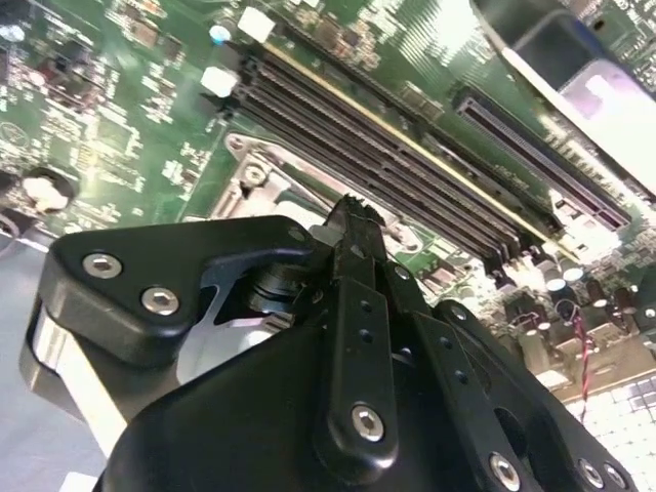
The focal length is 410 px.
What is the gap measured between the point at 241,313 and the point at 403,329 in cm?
4.1

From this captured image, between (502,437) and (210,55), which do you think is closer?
(502,437)

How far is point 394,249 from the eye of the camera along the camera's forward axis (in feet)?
0.638

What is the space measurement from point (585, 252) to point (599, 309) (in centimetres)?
3.6

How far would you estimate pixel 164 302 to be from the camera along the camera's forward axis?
7.1 cm

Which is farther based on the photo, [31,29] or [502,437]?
[31,29]

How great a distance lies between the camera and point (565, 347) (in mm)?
216

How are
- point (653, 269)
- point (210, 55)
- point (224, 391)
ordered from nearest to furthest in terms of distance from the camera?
point (224, 391), point (210, 55), point (653, 269)

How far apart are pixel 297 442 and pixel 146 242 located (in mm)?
48

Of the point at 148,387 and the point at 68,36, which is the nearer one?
the point at 148,387

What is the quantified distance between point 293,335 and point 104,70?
13.5cm

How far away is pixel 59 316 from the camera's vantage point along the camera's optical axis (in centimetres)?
6.8

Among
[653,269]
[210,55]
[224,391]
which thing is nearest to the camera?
[224,391]

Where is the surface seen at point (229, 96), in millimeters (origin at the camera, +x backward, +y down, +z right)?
(-143, -52, -34)

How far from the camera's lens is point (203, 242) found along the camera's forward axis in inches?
3.53

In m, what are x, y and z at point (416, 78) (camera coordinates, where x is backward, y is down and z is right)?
(-0.142, -0.058, 0.032)

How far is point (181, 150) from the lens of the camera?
174 millimetres

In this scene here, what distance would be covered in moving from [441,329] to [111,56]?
0.488 feet

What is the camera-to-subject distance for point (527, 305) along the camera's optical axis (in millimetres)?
211

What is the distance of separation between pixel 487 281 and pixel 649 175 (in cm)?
13.3

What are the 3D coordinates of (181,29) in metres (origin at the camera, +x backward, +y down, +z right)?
(-0.139, -0.074, -0.050)

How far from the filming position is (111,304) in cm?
6.6

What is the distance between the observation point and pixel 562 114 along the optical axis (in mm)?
77
